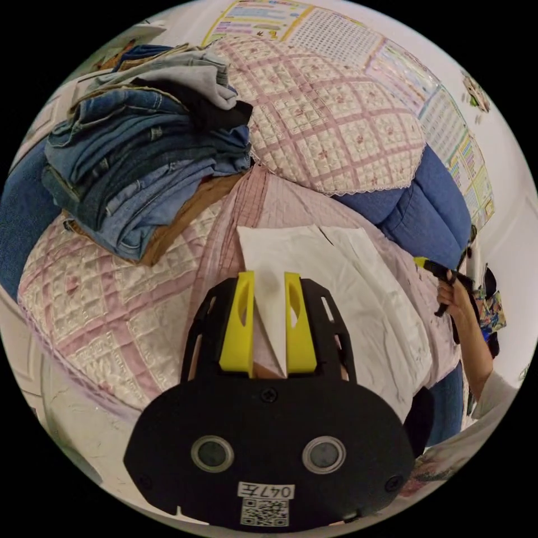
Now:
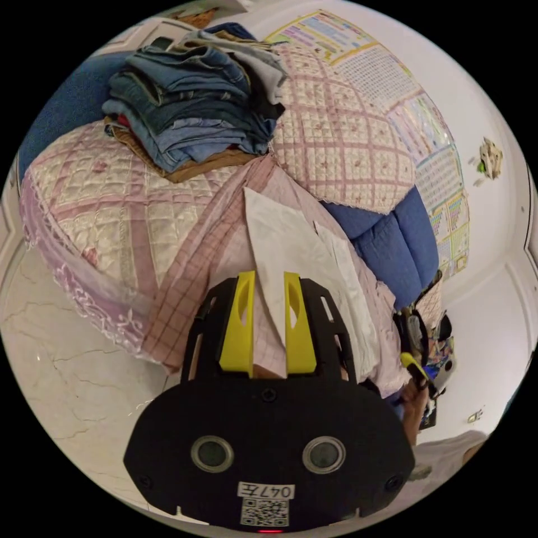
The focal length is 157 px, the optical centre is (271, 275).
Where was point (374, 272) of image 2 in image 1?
[410, 252]
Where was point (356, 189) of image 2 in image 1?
[368, 169]
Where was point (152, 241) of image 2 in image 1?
[149, 365]
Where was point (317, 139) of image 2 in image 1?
[304, 127]
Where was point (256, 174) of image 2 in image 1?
[247, 199]
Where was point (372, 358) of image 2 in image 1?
[425, 367]
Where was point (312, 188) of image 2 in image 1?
[319, 184]
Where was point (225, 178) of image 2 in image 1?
[208, 228]
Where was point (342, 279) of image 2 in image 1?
[381, 292]
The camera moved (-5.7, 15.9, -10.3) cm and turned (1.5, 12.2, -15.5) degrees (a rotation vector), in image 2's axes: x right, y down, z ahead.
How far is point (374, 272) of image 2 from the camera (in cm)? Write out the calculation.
In image 1: (410, 252)
Lens distortion: too large to triangulate
Estimated depth: about 130.4 cm
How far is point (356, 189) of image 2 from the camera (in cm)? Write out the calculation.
In image 1: (368, 169)
Lens distortion: too large to triangulate
Estimated depth: about 84.5 cm
